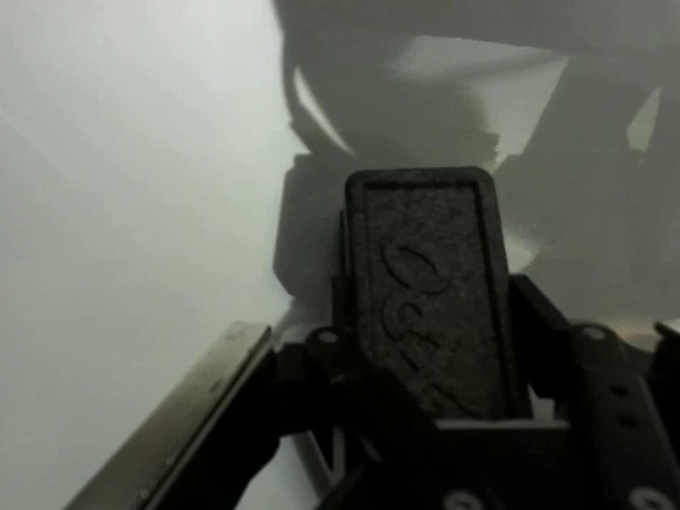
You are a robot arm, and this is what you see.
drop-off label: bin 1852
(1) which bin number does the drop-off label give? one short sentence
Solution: The drop-off label says bin 1852.
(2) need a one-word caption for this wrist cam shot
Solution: Grasping
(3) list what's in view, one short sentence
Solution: A dark rounded block with curvy markings, black gripper fingers with screws, a metal bar, and a pale surface with shadows.
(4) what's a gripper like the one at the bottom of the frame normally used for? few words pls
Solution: grasping and holding objects
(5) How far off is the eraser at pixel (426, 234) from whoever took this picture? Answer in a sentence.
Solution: The distance from the camera to the eraser at pixel (426, 234) is 15.2cm.
